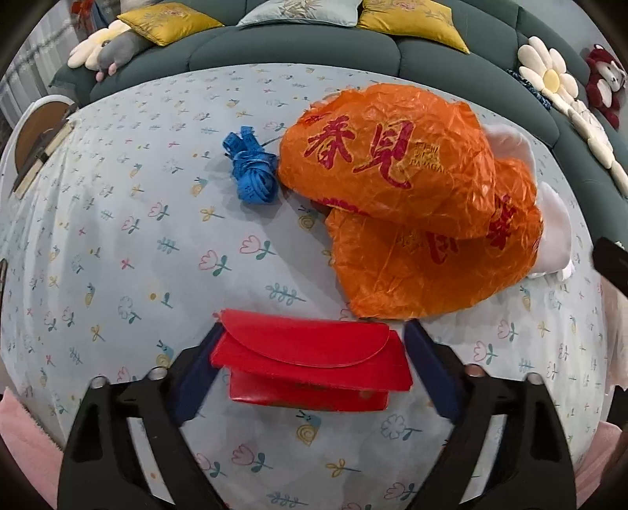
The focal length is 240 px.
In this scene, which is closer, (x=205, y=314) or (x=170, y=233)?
(x=205, y=314)

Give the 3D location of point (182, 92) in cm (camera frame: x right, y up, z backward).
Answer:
(-19.8, 24.3, -26.1)

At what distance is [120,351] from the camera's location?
119 millimetres

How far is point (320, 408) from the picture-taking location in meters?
0.108

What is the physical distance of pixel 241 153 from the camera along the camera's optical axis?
0.162 m

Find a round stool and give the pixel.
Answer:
(43, 129)

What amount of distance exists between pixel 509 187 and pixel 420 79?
0.683 meters

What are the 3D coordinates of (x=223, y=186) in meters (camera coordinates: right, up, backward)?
(-0.073, 0.055, -0.179)

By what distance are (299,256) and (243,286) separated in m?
0.041

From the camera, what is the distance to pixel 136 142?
21.3 cm

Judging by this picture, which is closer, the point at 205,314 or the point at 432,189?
the point at 432,189

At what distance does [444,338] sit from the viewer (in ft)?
0.435

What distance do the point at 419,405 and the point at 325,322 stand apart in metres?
0.082

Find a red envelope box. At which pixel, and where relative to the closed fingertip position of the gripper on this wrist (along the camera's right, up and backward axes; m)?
(309, 361), offset (-0.002, -0.008, 0.039)

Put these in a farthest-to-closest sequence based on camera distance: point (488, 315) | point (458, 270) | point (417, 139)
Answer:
point (488, 315) > point (458, 270) > point (417, 139)

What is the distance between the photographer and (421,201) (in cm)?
10.1

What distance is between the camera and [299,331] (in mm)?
103

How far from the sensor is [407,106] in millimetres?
98

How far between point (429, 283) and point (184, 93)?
0.387 meters
